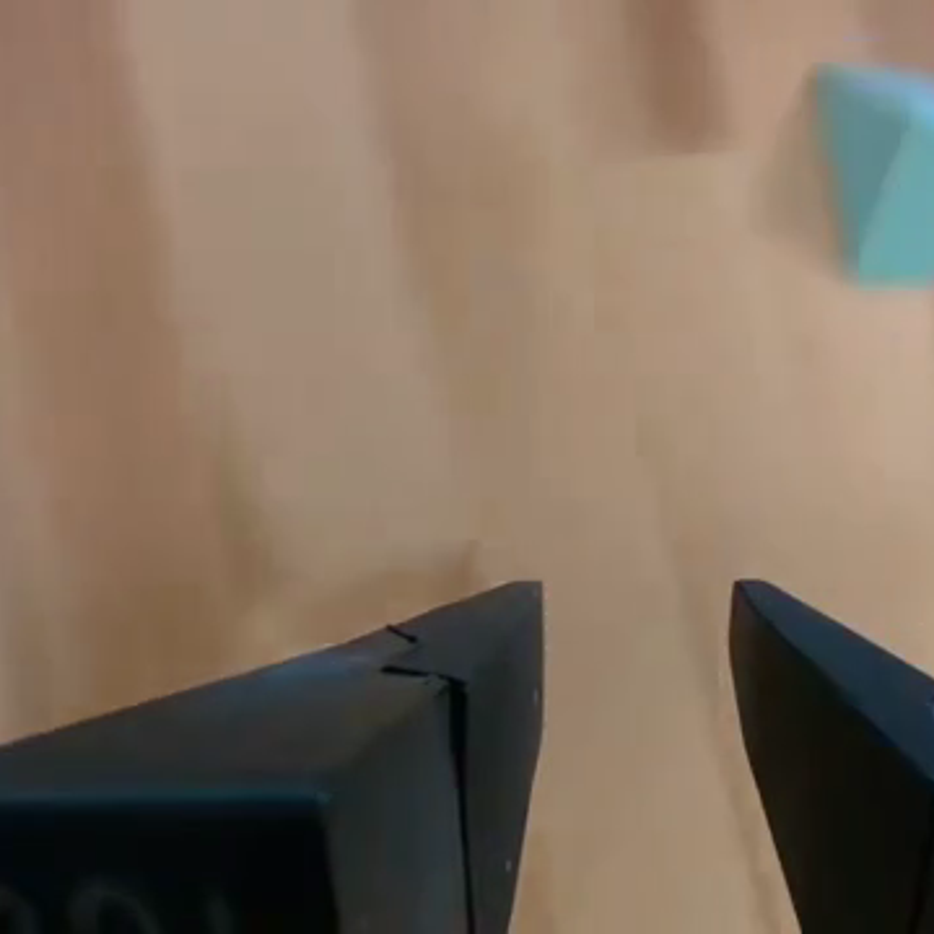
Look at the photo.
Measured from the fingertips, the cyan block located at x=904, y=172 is 14.7 centimeters away.
